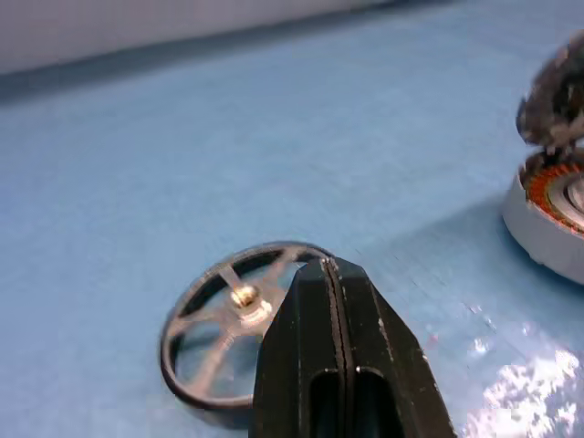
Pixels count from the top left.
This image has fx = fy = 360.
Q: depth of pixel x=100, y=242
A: I'd say 23.2 cm.
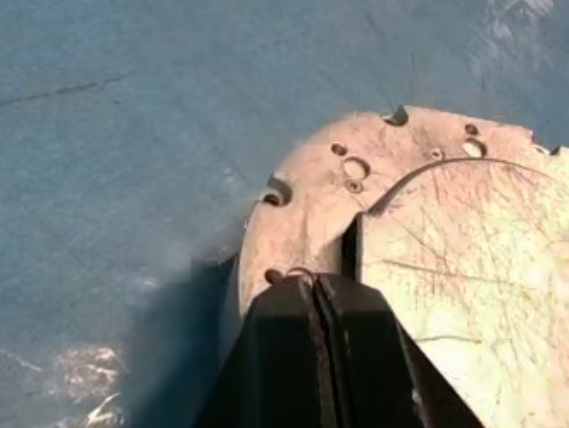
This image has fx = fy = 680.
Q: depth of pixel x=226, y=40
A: I'd say 20.0 cm.
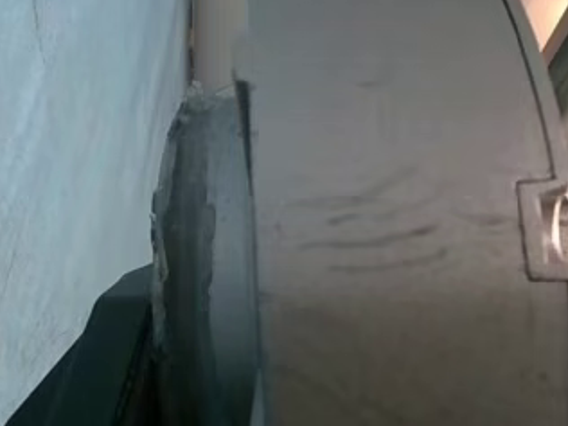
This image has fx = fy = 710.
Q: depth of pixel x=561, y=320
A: I'd say 6.3 cm.
